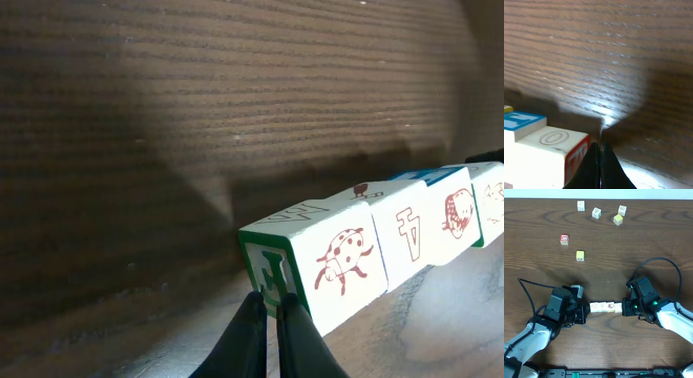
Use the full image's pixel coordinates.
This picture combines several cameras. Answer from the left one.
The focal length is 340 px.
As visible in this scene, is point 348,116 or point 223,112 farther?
point 348,116

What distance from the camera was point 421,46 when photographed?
0.537ft

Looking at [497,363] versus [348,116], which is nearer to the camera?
[348,116]

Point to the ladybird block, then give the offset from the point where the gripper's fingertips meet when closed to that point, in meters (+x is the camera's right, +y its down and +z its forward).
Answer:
[341, 267], offset (0.020, -0.013, -0.003)

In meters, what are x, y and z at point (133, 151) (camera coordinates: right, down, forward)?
(-0.032, -0.010, 0.095)

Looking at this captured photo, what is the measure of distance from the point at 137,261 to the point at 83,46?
2.29 inches

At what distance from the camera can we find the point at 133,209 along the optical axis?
9.5 cm

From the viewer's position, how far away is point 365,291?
0.096 meters

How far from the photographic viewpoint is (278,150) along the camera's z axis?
0.390ft

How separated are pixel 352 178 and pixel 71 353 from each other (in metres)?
0.109

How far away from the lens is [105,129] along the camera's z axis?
9.2 centimetres

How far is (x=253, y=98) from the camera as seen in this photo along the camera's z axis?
0.114m

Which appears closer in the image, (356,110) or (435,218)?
(435,218)

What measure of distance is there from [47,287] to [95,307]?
12mm

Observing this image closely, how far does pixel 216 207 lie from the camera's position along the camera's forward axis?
10.6 cm

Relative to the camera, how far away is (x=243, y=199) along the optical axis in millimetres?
111

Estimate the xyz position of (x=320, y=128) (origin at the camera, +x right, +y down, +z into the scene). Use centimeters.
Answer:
(2.6, -2.3, 12.9)

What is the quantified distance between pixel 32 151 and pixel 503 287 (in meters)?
0.246
